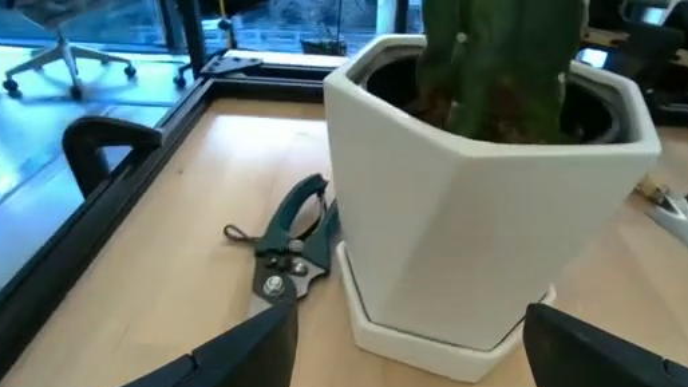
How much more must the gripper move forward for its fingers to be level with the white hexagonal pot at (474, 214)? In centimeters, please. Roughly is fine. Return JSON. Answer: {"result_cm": 6}
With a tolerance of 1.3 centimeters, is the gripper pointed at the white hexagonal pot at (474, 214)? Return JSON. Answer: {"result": false}
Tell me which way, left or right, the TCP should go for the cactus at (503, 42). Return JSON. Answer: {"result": "right"}
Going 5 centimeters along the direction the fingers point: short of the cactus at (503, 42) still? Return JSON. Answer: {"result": true}
